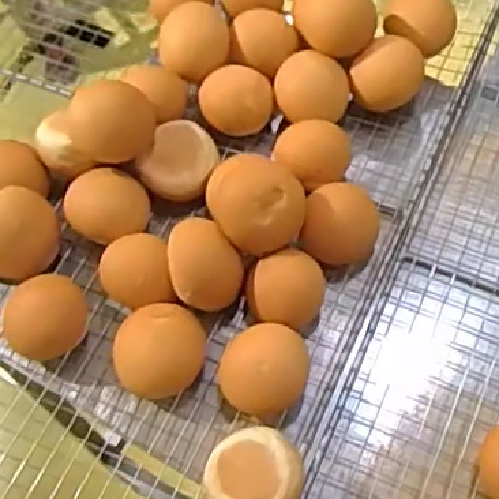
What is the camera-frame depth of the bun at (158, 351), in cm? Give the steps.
Edge pixels: (158, 302), (158, 400)
Real size across the view ≈ 9.0 cm
Size in the image = 400 − 302 = 98 px
Focal length ≈ 770 px
Depth = focal length × real size / size in the image = 770 × 9.0 / 98 = 70.7 cm
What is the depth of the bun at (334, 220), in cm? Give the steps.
Edge pixels: (339, 182), (339, 269)
Real size across the view ≈ 8.5 cm
Size in the image = 269 − 182 = 87 px
Depth = focal length × real size / size in the image = 770 × 8.5 / 87 = 75.2 cm
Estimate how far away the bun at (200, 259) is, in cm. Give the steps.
Edge pixels: (205, 218), (205, 312)
Real size across the view ≈ 8.7 cm
Size in the image = 312 − 218 = 94 px
Depth = focal length × real size / size in the image = 770 × 8.7 / 94 = 71.3 cm
